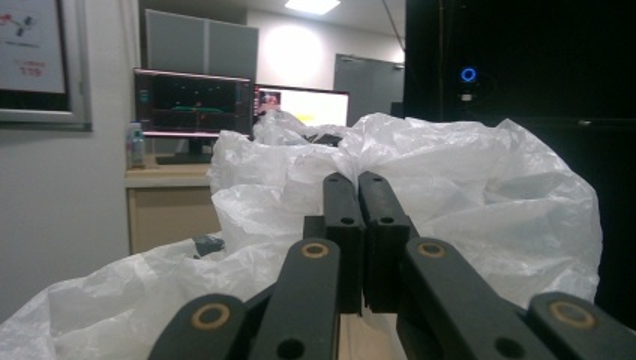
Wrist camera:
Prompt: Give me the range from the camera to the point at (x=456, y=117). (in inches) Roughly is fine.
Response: ~62in

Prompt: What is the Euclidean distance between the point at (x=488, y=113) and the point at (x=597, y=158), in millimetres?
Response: ~504mm

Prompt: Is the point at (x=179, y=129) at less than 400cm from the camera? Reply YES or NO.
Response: YES

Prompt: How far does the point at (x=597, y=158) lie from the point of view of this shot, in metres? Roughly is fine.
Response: ~1.09m

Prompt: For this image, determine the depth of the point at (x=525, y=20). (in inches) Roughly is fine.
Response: ~52in

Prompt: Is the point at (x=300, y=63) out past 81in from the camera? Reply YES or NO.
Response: YES

